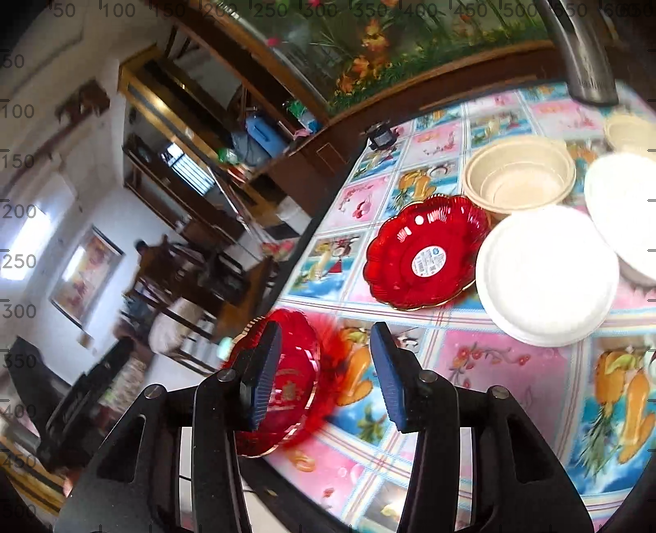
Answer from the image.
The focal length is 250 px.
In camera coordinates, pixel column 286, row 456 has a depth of 23 cm.
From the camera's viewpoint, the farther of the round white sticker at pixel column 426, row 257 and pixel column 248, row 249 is pixel column 248, row 249.
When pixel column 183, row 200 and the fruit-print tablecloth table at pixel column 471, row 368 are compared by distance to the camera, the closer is the fruit-print tablecloth table at pixel column 471, row 368.
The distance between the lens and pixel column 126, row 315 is 337 cm.
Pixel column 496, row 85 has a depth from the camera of 72 cm.
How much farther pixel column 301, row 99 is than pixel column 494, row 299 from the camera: 110 cm.
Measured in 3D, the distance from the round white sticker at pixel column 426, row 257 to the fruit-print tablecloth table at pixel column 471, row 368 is 15 cm.
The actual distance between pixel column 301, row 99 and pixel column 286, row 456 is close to 160 cm.
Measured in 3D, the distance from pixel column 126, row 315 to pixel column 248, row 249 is 277 cm.
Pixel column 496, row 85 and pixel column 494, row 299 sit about 123 cm from each other.
